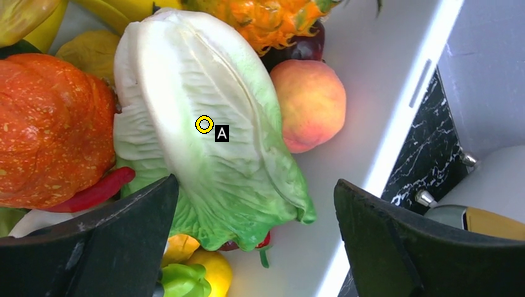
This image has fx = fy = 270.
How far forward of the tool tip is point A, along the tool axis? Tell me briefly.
0.8 inches forward.
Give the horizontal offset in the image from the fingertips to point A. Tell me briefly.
I'd say 1.0 inches to the left.
